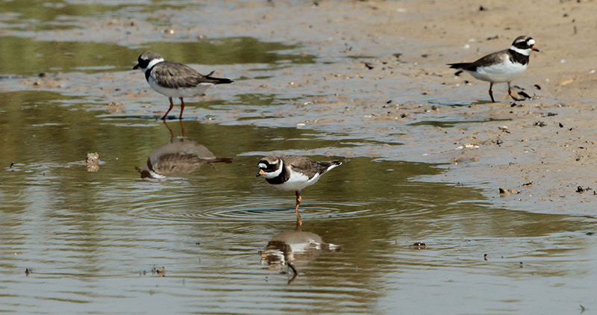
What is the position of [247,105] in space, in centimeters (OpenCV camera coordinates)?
(-95, -96, 1556)

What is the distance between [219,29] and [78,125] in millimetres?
10438

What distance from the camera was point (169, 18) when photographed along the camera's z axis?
26578 millimetres

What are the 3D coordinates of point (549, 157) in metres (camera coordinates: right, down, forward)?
(3.29, 0.00, 11.00)

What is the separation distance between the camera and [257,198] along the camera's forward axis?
31.8 ft

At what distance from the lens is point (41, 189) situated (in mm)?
10289

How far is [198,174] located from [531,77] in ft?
27.1

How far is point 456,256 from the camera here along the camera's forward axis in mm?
7395

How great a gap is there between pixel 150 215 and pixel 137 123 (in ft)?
18.9

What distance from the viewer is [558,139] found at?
11914 mm

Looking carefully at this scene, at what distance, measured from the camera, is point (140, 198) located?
384 inches

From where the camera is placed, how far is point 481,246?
301 inches

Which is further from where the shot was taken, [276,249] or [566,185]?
[566,185]

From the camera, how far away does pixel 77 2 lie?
30.4 meters

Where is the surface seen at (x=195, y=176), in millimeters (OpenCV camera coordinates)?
(-1339, 246, 10875)

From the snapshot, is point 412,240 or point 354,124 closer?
point 412,240

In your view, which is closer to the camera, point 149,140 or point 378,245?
point 378,245

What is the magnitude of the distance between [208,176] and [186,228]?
7.67ft

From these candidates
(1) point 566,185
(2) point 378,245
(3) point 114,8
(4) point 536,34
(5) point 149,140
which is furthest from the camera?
(3) point 114,8

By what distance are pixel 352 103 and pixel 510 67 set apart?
2.83 meters

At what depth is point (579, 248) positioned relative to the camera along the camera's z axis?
24.5 ft

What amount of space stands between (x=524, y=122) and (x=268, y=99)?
16.5 feet

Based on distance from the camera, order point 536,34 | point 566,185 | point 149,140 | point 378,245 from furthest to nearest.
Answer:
point 536,34 > point 149,140 > point 566,185 > point 378,245
